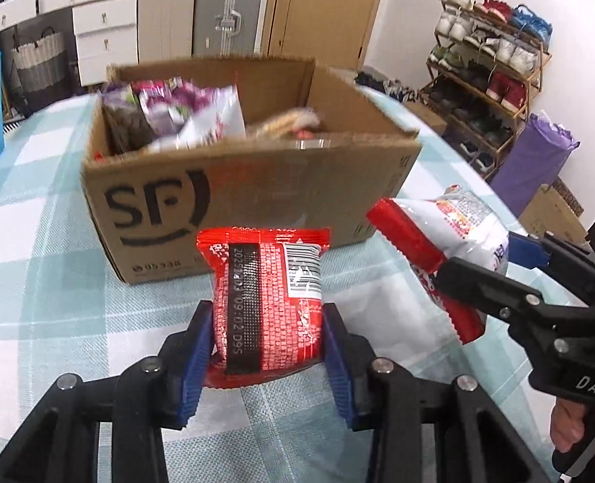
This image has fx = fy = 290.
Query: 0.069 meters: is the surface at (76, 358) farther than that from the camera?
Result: yep
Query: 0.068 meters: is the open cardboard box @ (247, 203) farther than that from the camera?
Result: yep
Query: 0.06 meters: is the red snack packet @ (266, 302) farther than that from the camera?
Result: yep
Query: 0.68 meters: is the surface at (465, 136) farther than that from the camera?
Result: yep
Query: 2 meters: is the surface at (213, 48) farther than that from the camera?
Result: nope
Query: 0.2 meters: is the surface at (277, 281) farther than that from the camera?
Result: nope
